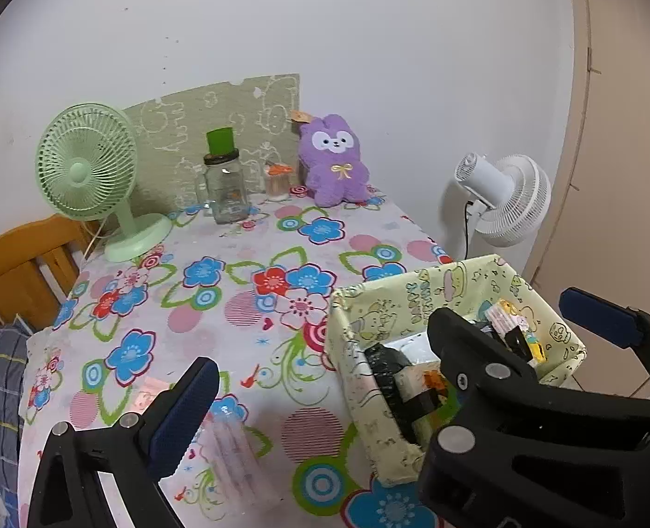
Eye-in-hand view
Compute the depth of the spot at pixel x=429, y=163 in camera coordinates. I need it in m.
~0.770 metres.
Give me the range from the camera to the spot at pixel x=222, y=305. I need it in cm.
~36.9 centimetres.
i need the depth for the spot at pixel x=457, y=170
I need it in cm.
~70.7 centimetres.
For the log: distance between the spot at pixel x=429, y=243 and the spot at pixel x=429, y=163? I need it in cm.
~41.6 centimetres.
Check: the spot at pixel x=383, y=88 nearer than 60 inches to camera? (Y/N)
Y.
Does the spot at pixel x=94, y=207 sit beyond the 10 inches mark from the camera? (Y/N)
Y.
